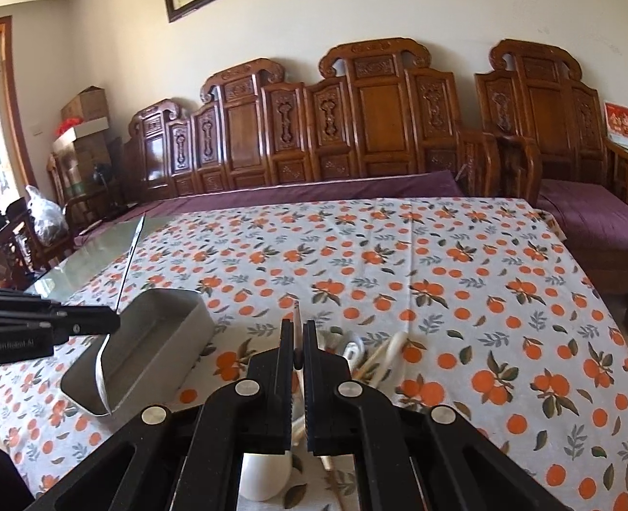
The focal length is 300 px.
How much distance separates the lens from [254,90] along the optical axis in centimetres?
132.7

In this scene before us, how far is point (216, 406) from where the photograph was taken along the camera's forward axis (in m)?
0.07

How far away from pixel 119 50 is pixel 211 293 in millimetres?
2179

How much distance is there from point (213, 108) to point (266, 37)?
19.14 inches

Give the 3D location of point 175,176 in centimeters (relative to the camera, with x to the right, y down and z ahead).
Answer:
(-84.3, -48.8, 164.3)

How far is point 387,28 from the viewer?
1044 mm

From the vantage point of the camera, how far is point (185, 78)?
143.2 centimetres

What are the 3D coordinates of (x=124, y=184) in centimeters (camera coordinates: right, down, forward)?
(-137.1, -52.4, 180.6)

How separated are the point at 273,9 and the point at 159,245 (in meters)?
1.32

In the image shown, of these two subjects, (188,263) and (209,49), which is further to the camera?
(209,49)

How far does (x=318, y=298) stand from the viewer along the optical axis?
39.6 centimetres

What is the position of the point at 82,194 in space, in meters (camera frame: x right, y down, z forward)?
(-1.522, -0.410, 1.501)

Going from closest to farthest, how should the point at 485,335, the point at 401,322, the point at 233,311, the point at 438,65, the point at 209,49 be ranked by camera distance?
1. the point at 485,335
2. the point at 401,322
3. the point at 233,311
4. the point at 438,65
5. the point at 209,49

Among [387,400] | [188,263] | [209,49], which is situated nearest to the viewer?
[387,400]

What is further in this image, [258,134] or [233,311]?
[258,134]

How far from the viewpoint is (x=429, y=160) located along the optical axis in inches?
46.29

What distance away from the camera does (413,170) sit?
1.21 m

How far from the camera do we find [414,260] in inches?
17.22

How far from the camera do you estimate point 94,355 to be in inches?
11.03

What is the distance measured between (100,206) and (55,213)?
0.35m

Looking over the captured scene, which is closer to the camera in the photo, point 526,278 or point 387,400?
point 387,400

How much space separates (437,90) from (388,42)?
0.30m

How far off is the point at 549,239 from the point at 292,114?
1.23 metres
